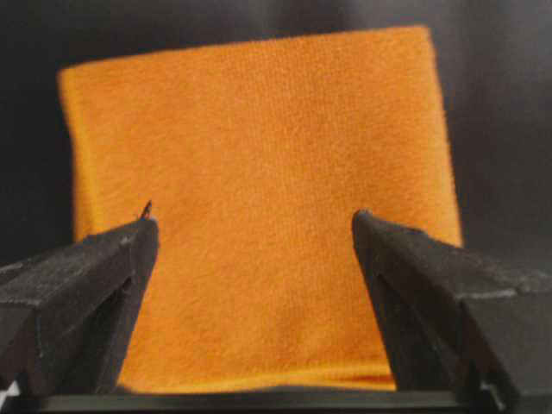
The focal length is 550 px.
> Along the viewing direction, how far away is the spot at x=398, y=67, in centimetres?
~20.7 cm
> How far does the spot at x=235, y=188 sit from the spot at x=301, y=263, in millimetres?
~39 mm
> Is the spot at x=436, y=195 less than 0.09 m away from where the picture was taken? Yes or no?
no
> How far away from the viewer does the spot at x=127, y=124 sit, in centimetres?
~21.9 cm
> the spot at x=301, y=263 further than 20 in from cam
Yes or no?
no
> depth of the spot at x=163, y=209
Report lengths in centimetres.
~21.6 cm
